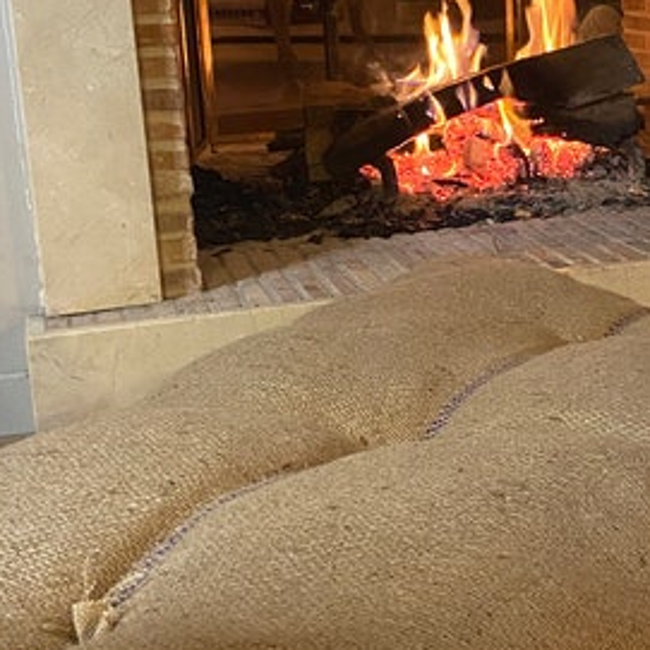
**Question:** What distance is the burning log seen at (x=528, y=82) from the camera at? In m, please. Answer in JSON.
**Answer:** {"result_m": 2.92}

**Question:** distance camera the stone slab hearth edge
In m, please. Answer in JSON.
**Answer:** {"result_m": 2.57}

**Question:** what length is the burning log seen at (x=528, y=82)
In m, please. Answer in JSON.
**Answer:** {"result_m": 0.42}

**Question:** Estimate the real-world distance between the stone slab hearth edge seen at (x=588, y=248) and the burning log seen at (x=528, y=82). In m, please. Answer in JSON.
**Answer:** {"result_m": 0.41}

